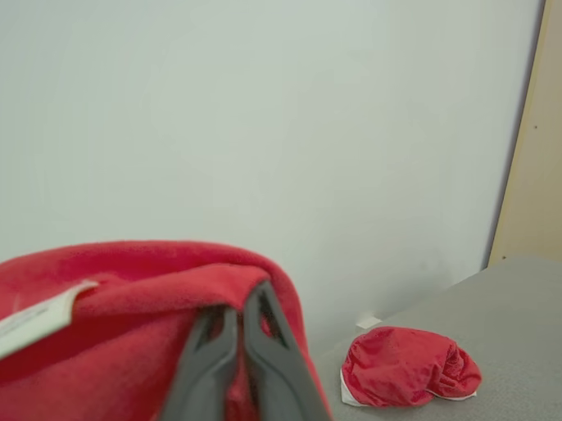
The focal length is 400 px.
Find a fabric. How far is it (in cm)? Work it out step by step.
Location: (405, 365)
Edges: (342, 366), (477, 366)
Size in pixels = 477 - 342 = 135 px
Actual size: about 17.6 cm
Distance from the camera = focal length * actual size / size in pixels = 400 * 17.6 / 135 = 52.1 cm
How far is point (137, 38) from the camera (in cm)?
55.4
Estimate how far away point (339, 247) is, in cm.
97.2
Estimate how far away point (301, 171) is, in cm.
82.7
